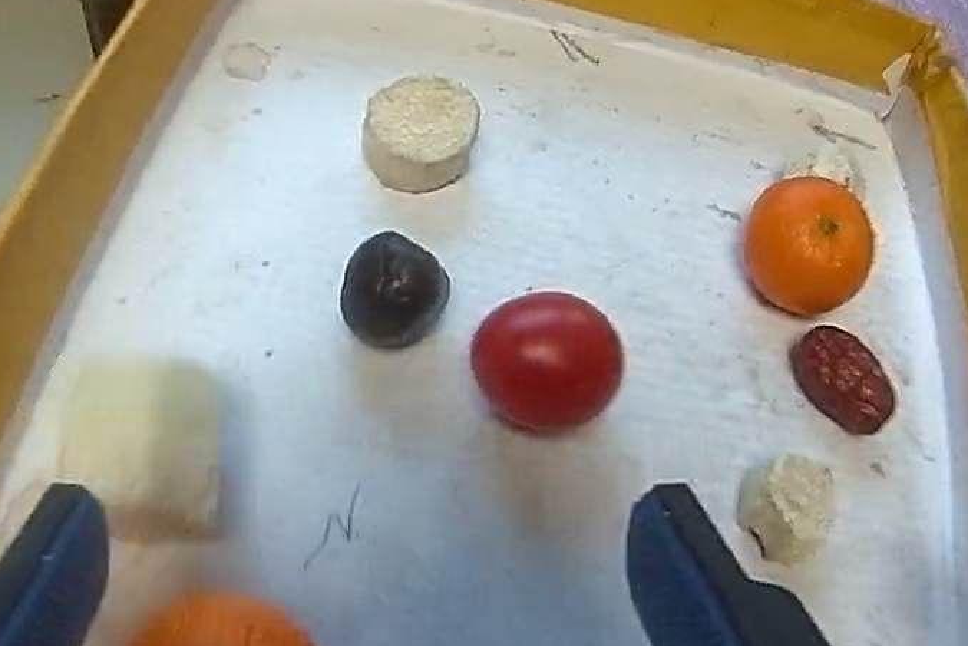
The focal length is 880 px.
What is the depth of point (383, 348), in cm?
19.6
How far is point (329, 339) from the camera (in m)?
0.198
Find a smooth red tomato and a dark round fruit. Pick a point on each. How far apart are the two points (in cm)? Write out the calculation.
Smooth red tomato: at (548, 359), depth ≈ 17.1 cm
Dark round fruit: at (396, 287), depth ≈ 18.3 cm
Gap across the image ≈ 3.3 cm
Depth gap = 18.3 − 17.1 = 1.2 cm
Distance = √(gap across the image² + depth gap²) = √(3.3² + 1.2²) = 3.5 cm
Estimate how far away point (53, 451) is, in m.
0.175
